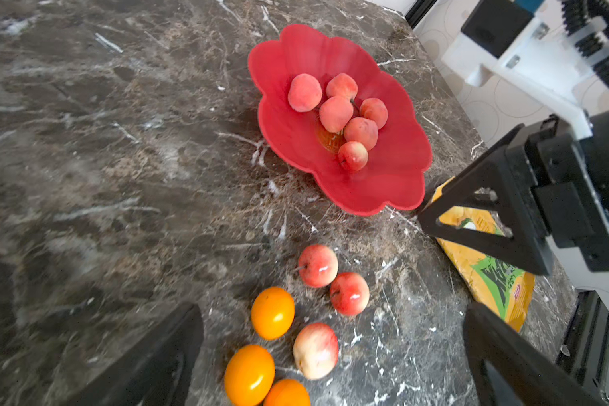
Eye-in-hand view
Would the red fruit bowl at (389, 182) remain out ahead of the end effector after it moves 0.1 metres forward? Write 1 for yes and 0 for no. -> 1
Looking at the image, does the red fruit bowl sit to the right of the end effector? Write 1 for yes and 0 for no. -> 1
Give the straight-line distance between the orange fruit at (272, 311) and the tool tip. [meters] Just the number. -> 0.124
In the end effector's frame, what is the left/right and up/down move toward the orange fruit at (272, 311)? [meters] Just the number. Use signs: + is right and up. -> [-0.044, -0.093]
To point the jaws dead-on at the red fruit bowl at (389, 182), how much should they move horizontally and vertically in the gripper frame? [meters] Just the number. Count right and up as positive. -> [0.074, -0.084]
